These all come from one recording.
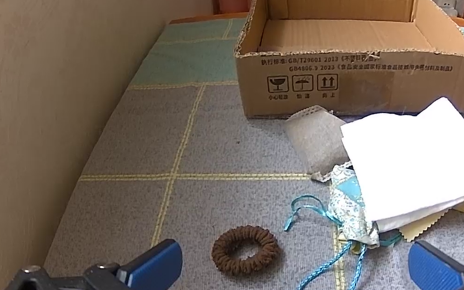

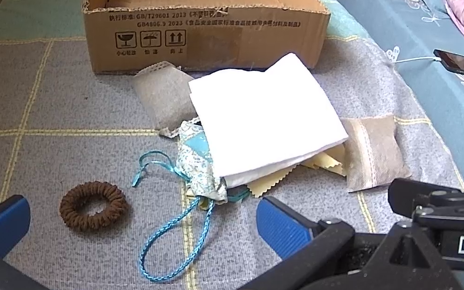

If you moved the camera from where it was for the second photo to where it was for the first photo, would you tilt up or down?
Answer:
Up.
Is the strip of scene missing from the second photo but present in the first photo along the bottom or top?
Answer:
Top.
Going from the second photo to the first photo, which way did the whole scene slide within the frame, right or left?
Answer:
Right.
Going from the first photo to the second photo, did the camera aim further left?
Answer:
No.
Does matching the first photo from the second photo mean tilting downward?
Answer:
No.
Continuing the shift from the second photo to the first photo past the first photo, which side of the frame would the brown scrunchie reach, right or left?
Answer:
Right.
